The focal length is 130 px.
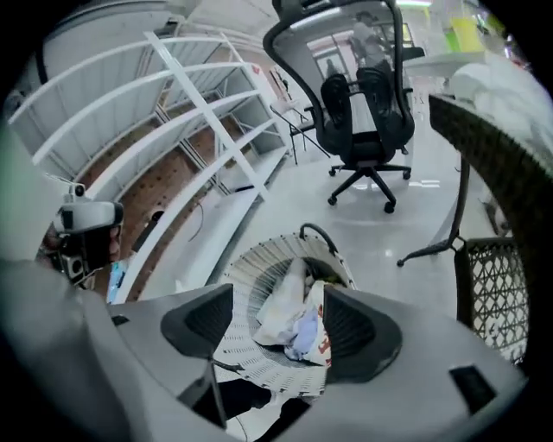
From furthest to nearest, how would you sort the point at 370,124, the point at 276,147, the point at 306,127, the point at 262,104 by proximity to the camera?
1. the point at 276,147
2. the point at 262,104
3. the point at 306,127
4. the point at 370,124

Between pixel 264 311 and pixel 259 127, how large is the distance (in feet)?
5.372

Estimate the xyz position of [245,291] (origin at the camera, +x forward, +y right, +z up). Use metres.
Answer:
(0.451, -0.120, -0.267)

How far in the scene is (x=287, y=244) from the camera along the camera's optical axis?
408 millimetres

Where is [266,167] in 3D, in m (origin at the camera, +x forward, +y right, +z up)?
(1.481, -0.132, 0.640)

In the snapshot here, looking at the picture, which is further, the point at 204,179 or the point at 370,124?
the point at 204,179

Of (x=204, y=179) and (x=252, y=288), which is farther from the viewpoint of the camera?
(x=204, y=179)

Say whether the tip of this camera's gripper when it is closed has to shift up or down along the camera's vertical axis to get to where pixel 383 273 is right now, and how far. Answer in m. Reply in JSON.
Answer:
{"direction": "down", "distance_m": 0.189}

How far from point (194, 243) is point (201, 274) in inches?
17.97

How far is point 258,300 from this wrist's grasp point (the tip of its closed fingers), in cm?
45.4

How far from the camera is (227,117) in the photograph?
1.516m

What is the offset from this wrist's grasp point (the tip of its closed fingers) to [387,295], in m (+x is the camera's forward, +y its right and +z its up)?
(0.312, 0.482, -0.272)

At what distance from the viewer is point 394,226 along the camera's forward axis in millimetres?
572

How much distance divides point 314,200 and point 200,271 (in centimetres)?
99.3

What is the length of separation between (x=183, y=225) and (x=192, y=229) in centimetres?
9.7

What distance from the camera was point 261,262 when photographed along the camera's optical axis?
46.0 centimetres

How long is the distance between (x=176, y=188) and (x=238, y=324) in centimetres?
137.1

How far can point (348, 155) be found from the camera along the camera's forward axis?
0.523m

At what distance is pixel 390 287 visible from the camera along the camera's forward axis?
1.415ft

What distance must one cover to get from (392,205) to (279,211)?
2.693 ft

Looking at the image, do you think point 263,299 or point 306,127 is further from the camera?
point 306,127

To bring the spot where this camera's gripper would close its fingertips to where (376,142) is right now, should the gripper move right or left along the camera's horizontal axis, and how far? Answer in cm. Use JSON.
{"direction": "right", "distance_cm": 42.5}

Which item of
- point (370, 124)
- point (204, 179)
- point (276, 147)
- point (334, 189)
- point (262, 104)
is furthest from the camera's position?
point (276, 147)

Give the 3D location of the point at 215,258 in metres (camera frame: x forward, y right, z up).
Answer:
(0.869, -0.447, -0.272)

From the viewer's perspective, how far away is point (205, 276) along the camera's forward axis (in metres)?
0.780

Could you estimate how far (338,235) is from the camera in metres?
0.723

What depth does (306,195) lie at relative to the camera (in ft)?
3.570
